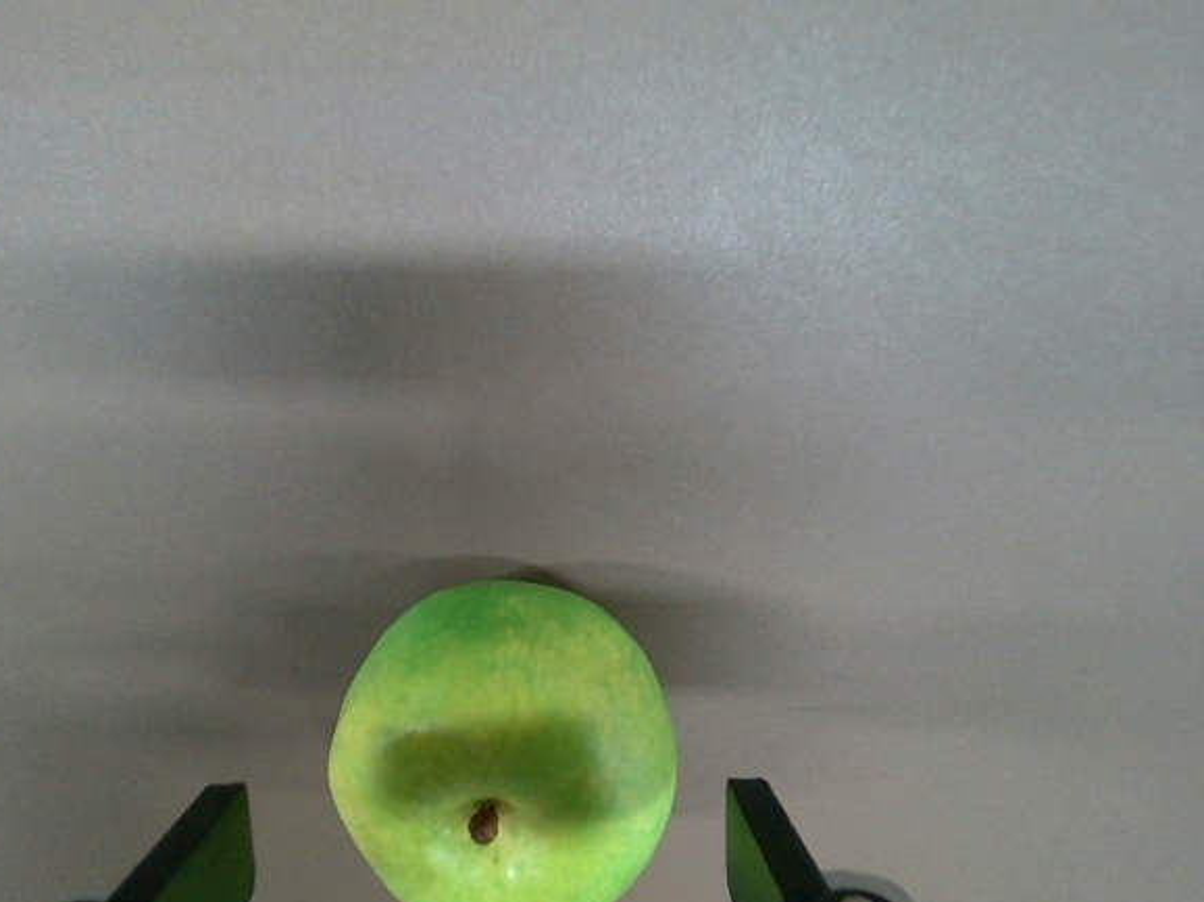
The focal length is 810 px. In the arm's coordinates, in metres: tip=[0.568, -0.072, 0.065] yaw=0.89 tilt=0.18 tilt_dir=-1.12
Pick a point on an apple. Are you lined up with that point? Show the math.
Apple: pixel (500, 763)
Where the gripper would land: (491, 787)
Gap right in the image ≈ 0.002 m
Gap up in the image ≈ 0.005 m
Image right, in the arm's axes = (cos(yaw), sin(yaw)) = (cos(0.89), sin(0.89)) = (0.629, 0.777)
Image up, in the arm's axes = (-sin(yaw), cos(yaw)) = (-0.777, 0.629)
Move = gap right × image right + gap up × image up = 0.002 × (0.629, 0.777) + 0.005 × (-0.777, 0.629) = (-0.003, 0.005) m
Target = tip + move = (0.568, -0.072) + (-0.003, 0.005) = (0.565, -0.067) m
Distance to move = √((-0.003)² + 0.005²) = 0.006 m
Lined up (within 0.02 m)? 0.006 < 0.02, so yes
